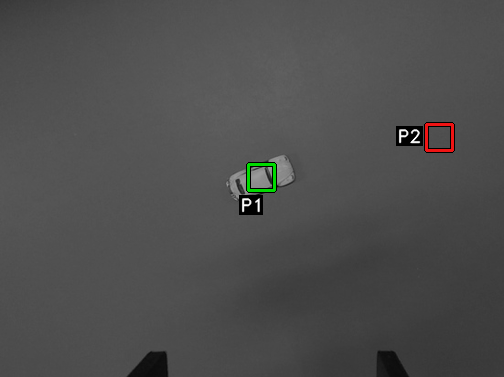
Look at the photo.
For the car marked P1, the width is 4.3 cm.
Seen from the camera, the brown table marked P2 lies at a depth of 57.4 cm.
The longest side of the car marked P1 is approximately 10.7 cm.
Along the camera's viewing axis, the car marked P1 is 55.5 cm out.
